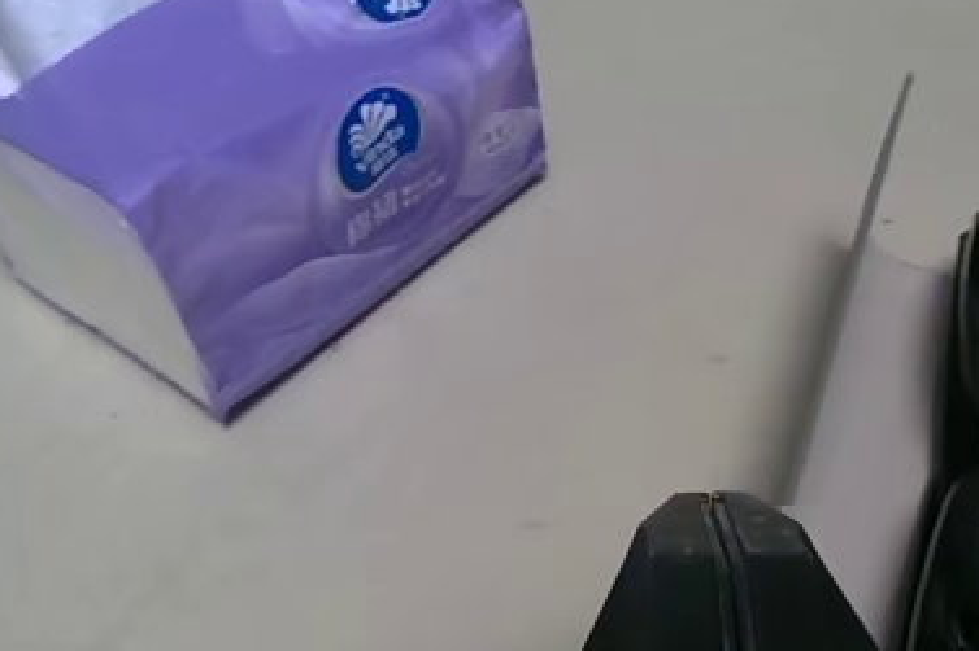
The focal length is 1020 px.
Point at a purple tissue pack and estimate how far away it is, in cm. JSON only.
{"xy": [235, 172], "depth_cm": 21.1}
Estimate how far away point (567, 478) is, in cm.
22.4
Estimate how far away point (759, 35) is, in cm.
33.6
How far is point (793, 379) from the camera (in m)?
0.239
